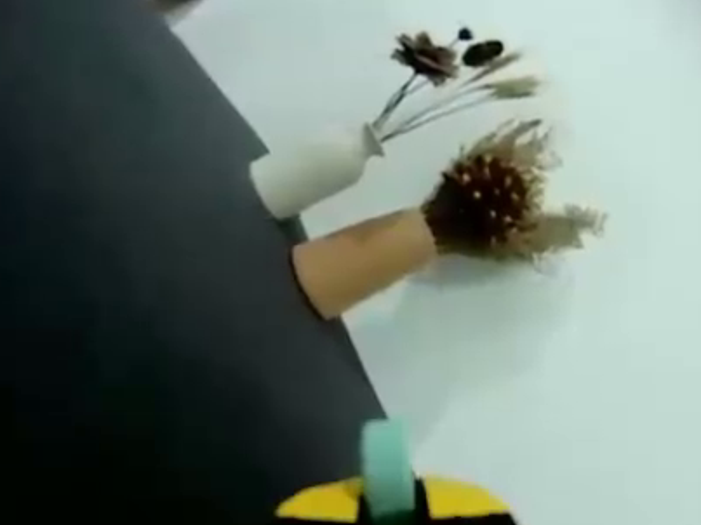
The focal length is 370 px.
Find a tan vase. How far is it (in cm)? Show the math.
Pixel: (340, 266)
Edge pixels: (353, 224), (376, 290)
Apparent span = √((376 - 353)² + (290 - 224)²) = 70 px
Actual span ≈ 7.1 cm
Distance = focal length · actual span / apparent span = 370 · 7.1 / 70 = 37.5 cm
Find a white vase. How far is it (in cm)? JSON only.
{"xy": [294, 178], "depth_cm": 34.8}
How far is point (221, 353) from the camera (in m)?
0.160
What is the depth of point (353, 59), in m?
0.538
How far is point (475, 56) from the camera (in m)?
0.317
